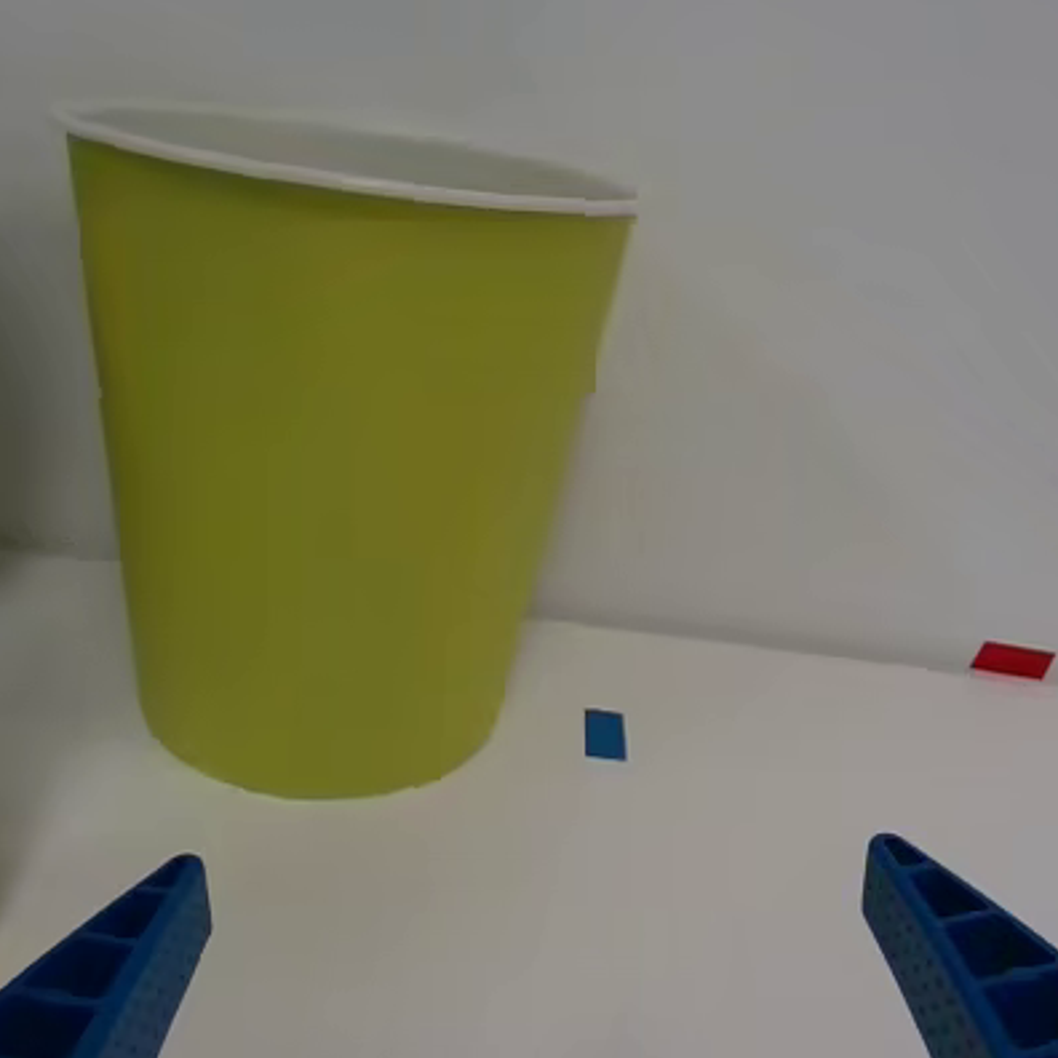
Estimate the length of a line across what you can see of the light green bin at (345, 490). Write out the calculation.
Real size ~ 29.0 cm
Edge pixels: (265, 791), (352, 129)
Apparent size = sqrt((352 - 265)**2 + (791 - 129)**2) = 668 px
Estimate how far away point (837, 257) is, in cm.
49.4
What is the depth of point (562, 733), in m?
0.474
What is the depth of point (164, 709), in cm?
41.3
